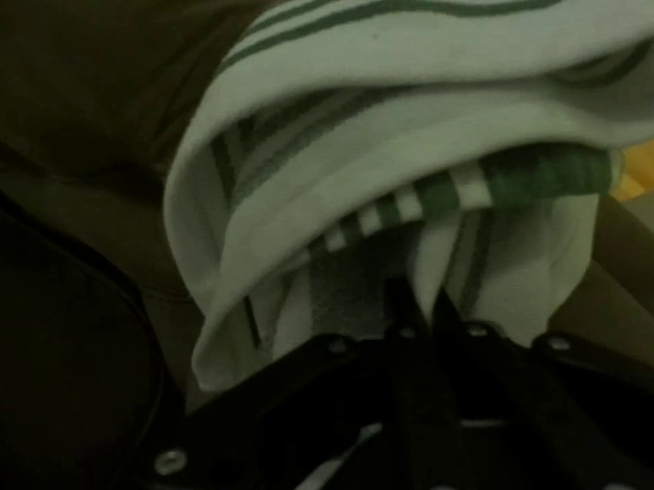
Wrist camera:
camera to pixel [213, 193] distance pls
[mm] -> 165 mm.
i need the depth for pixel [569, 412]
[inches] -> 3.5 in.
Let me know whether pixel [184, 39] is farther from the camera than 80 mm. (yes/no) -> Yes.
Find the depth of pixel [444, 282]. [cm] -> 15.7 cm.
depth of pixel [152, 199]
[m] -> 0.260 m.
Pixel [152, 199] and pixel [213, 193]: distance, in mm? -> 109 mm.
